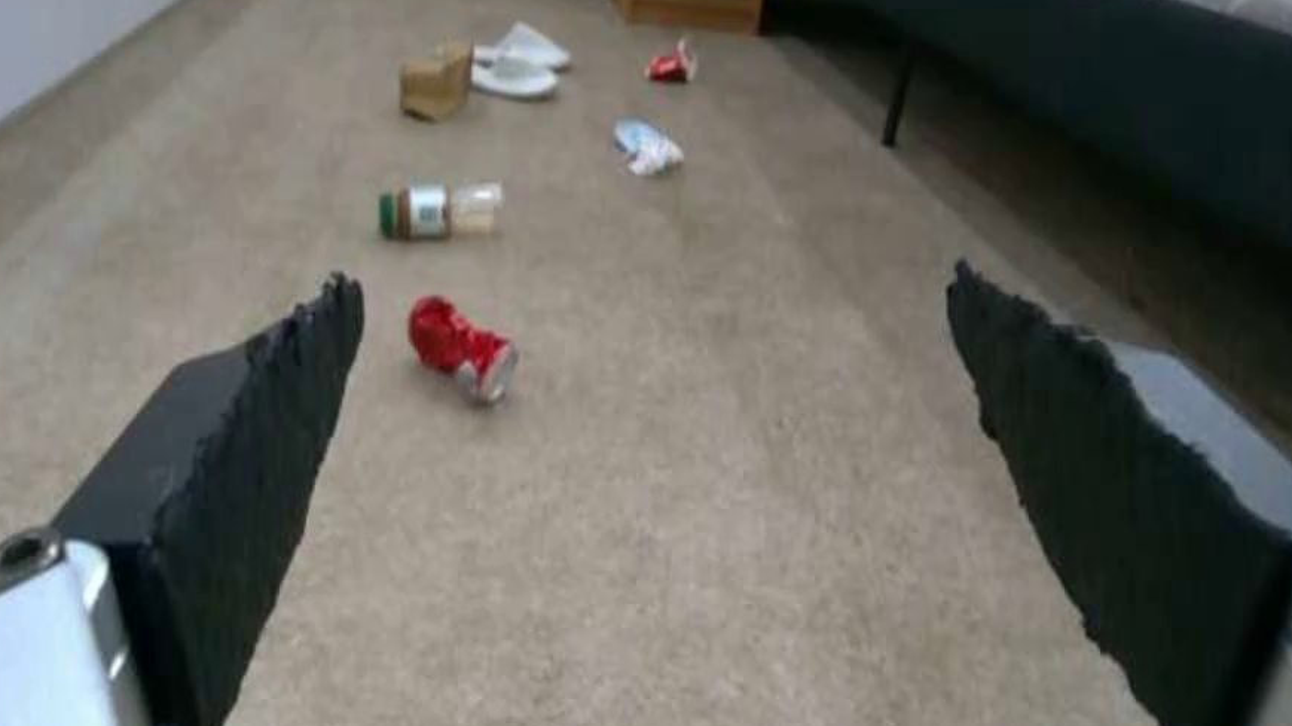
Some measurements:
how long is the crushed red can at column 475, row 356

12.1 centimetres.

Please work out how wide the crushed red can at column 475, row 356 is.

5.5 centimetres.

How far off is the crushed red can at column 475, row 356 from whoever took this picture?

72.5 centimetres.

